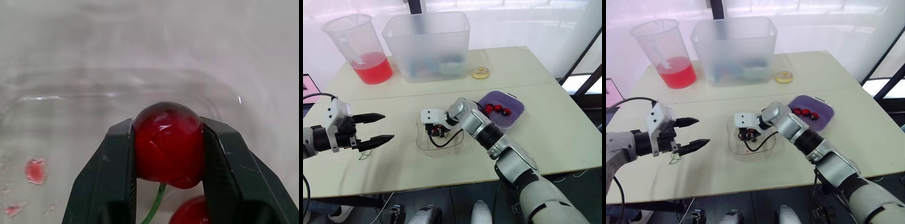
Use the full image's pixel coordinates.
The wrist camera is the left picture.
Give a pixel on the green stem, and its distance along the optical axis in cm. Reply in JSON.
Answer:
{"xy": [149, 212], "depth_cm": 10.3}

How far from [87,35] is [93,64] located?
0.59 inches

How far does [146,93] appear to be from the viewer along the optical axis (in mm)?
117

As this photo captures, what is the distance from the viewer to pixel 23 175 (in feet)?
0.345

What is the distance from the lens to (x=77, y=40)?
11.7 centimetres

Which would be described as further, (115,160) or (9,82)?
(9,82)

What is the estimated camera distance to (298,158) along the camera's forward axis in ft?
0.392

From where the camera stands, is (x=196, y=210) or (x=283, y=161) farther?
(x=283, y=161)

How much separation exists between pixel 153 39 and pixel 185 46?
0.63 inches

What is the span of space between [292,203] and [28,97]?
0.350 feet

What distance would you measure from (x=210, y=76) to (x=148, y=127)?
2.14 inches

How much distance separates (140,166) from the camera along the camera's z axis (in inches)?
3.25

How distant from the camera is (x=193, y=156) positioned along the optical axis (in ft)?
0.266

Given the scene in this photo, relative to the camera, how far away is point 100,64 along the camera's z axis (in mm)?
116

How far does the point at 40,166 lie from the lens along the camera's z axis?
0.107 metres

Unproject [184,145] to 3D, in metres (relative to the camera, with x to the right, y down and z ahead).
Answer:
(0.011, 0.011, 0.080)

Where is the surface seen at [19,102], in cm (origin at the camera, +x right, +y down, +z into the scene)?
(-5.9, -0.5, 11.0)
